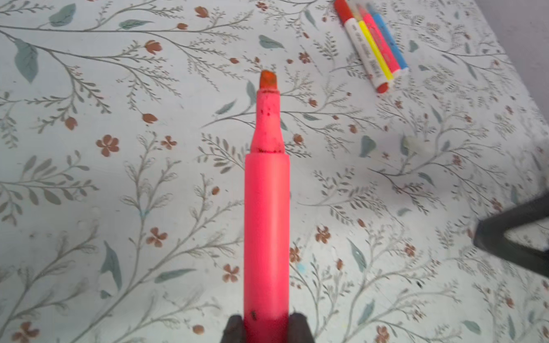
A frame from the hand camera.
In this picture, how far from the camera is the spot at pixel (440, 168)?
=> 0.362 meters
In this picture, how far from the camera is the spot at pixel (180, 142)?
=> 0.242 meters
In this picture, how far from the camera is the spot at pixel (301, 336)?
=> 0.079 meters
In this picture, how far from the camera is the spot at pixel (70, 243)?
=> 0.187 meters
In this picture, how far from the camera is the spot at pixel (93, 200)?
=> 0.201 meters
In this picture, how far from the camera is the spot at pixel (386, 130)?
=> 0.349 meters
